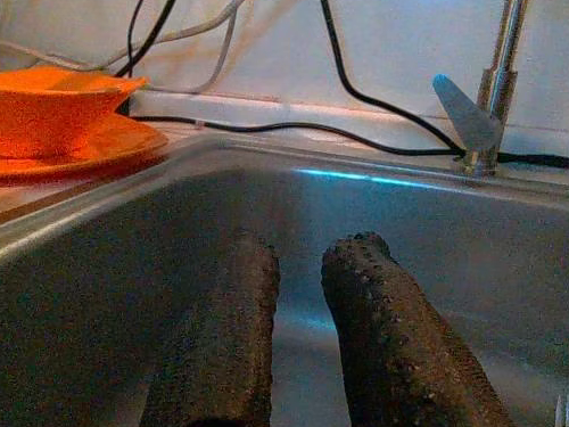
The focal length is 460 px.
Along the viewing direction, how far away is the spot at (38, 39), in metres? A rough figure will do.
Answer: Approx. 0.59 metres.
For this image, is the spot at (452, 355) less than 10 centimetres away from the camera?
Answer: Yep.
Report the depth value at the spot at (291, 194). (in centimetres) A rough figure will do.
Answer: Approx. 42 centimetres.
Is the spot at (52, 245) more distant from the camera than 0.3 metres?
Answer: Nope.
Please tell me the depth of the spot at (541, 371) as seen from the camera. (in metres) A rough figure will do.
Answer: Approx. 0.39 metres.
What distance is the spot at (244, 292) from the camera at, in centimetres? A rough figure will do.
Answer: Approx. 8 centimetres.
